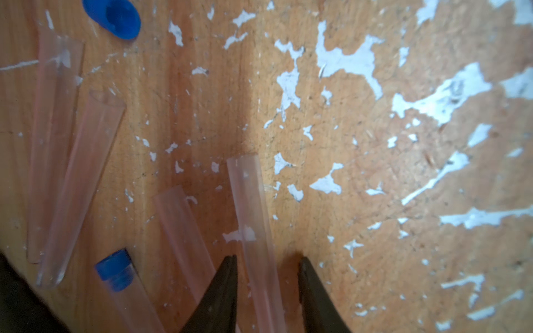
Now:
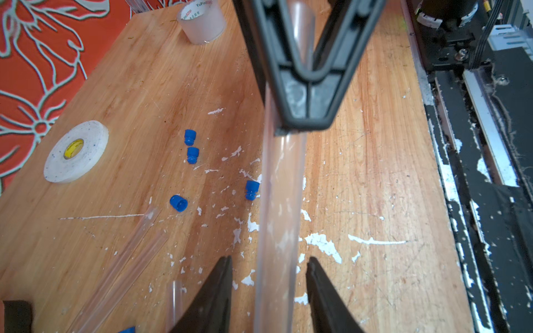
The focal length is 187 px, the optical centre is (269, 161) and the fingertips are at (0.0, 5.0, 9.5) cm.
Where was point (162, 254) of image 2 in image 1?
[127, 140]
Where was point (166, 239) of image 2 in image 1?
[121, 110]
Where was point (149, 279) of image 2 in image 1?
[121, 183]
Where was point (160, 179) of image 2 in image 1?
out of view
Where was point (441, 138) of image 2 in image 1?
out of view
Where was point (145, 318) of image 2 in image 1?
[139, 237]
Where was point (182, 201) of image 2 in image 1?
[124, 12]
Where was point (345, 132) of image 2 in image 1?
out of view
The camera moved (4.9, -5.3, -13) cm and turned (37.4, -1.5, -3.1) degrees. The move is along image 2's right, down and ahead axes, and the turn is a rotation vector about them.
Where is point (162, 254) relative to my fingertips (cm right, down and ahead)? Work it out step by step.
Same point in image 1: (127, 140)
Lens distortion: small
Without the rotation = (127, 140) rotated by (-37.4, 1.5, 3.1) degrees = (113, 263)
Disparity in x = 113 - 162 = -49 px
Pixels from centre = 113 - 269 = -156 px
Depth = (focal length · move right - pixels from centre · move ahead) / disparity = (187 · 4.9 - (-156) · (-13)) / (-49) = (916.3 - 2028) / (-49) = -1111.7 / (-49) = 22.7 cm
Right of the camera ≈ -13.1 cm
Down from the camera ≈ 10.7 cm
From the fingertips = (right, down, depth) - fingertips = (-13.1, 10.7, 22.7) - (0.0, 5.0, 9.5) = (-13.1, 5.7, 13.2) cm
Between the fingers? no
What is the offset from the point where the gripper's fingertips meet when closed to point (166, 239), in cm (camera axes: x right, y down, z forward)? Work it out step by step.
Same point in image 1: (121, 110)
Lens distortion: small
Without the rotation = (121, 110) rotated by (-37.4, 1.5, 3.1) degrees = (124, 228)
Disparity in x = 124 - 166 = -42 px
Pixels from centre = 124 - 269 = -145 px
Depth = (focal length · move right - pixels from centre · move ahead) / disparity = (187 · 4.9 - (-145) · (-13)) / (-42) = (916.3 - 1885) / (-42) = -968.7 / (-42) = 23.1 cm
Right of the camera ≈ -12.9 cm
Down from the camera ≈ 9.1 cm
From the fingertips = (right, down, depth) - fingertips = (-12.9, 9.1, 23.1) - (0.0, 5.0, 9.5) = (-12.9, 4.1, 13.6) cm
Between the fingers? no
